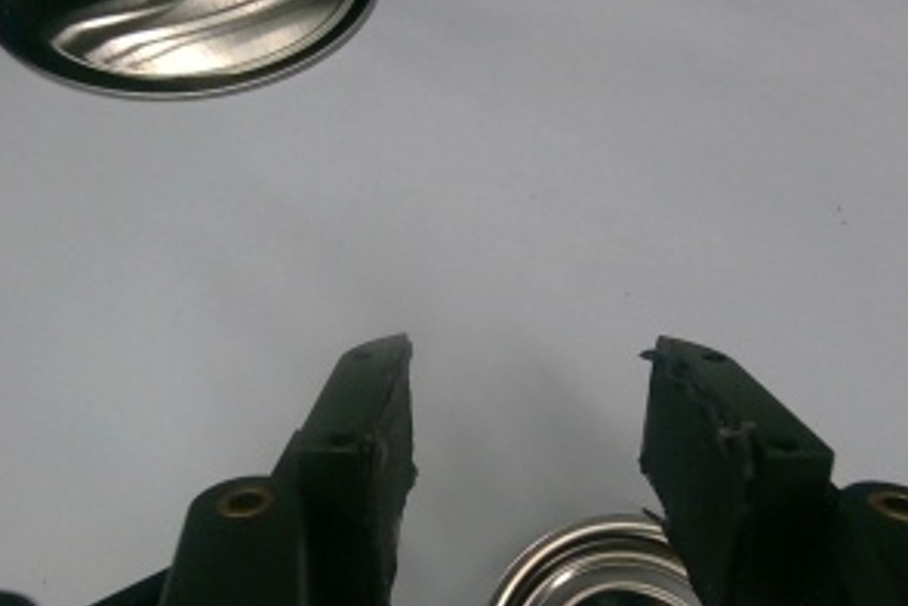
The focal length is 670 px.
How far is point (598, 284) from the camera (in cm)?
20.2
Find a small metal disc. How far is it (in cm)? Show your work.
Location: (158, 47)
Edges: (1, 46), (340, 46)
Span in the image = 340 − 1 = 339 px
Actual span ≈ 11.4 cm
Distance = focal length × actual span ÷ span in the image = 670 × 11.4 ÷ 339 = 22.5 cm
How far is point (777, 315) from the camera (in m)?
0.202
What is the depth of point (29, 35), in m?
0.228
